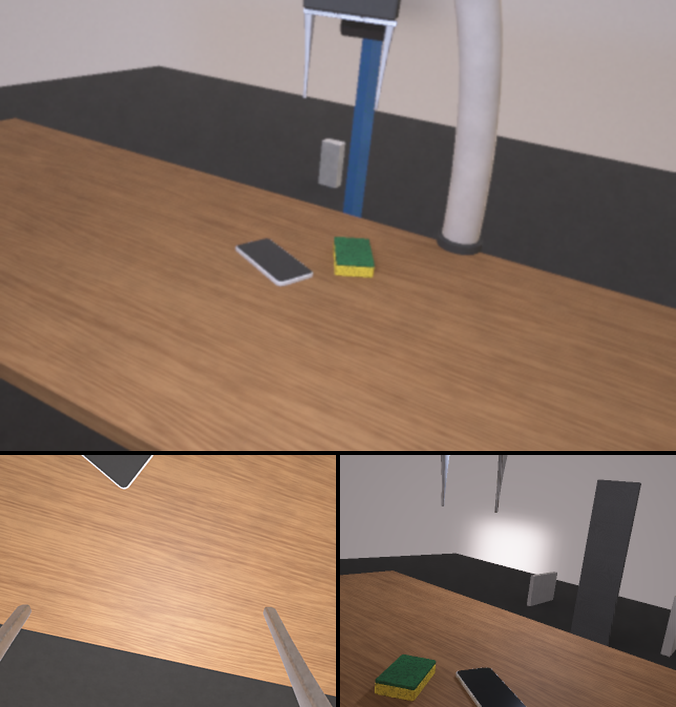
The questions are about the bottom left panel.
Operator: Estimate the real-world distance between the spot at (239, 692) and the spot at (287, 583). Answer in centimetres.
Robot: ~172.3 cm
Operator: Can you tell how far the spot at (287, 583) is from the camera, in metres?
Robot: ~0.462 m
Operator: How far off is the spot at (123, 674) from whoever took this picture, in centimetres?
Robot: ~186.5 cm
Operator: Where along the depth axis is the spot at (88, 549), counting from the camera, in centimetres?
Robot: ~44.0 cm
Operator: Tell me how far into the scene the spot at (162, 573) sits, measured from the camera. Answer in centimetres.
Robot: ~46.1 cm
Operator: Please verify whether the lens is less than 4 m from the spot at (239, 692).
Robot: Yes
